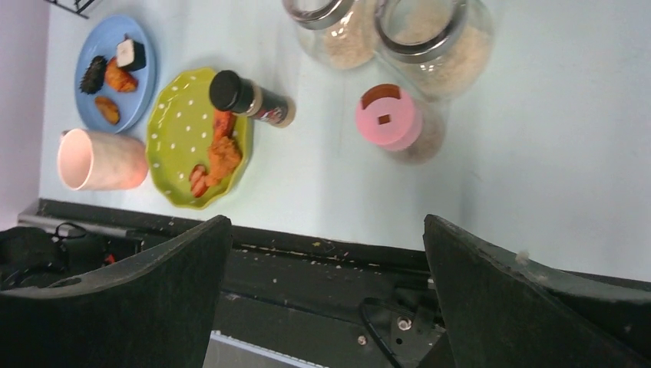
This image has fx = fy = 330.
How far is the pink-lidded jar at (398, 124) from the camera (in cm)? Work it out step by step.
True size ≈ 4.3 cm
Edges: (383, 149), (415, 99)
Size in the image = sqrt((415 - 383)^2 + (149 - 99)^2) = 59 px
Distance = focal length * true size / size in the image = 330 * 4.3 / 59 = 24.1 cm
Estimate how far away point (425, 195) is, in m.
0.34
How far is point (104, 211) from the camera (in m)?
0.58
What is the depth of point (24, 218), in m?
0.69
